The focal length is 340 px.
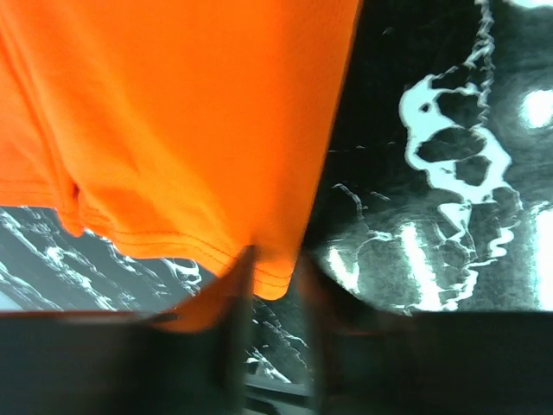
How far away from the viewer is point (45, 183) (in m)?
0.173

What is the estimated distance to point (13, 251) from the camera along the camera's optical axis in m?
0.305

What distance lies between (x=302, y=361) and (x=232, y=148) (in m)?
0.168

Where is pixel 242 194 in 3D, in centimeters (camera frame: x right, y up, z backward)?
(-1.5, 0.7, -13.2)

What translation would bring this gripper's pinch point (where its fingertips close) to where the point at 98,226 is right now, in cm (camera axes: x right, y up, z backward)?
(-9.2, 1.1, -2.4)

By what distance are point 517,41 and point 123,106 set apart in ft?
0.400

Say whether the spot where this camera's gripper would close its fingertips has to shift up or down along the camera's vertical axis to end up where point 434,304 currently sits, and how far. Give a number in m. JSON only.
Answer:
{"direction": "down", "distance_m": 0.021}

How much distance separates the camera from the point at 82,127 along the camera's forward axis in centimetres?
13.2

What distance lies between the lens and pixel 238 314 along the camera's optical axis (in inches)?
3.92

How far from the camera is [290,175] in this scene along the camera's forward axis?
12.0cm

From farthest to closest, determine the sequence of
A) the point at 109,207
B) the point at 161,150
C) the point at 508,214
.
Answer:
the point at 109,207
the point at 161,150
the point at 508,214

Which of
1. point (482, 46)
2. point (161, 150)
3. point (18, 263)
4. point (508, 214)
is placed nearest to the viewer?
point (482, 46)

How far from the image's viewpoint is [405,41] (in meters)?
0.085

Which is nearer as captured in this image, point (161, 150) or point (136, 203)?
point (161, 150)

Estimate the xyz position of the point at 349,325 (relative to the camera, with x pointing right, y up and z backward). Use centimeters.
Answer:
(1.4, -2.3, -6.7)

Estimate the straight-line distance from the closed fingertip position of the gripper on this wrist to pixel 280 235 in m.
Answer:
0.013

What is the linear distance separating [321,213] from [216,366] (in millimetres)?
79

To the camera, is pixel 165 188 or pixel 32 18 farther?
pixel 165 188

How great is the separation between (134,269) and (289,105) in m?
0.181

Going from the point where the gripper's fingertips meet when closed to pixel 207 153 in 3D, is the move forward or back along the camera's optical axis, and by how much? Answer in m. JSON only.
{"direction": "back", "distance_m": 0.024}

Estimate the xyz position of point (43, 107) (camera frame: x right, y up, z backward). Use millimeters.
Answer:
(-93, 41, -132)

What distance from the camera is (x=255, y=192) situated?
0.129 meters

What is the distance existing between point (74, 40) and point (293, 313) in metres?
0.159

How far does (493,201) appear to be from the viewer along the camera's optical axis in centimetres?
10.3

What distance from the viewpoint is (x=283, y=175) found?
12.0 cm

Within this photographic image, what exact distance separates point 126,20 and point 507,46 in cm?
10.4

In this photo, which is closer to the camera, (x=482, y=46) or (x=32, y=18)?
(x=482, y=46)
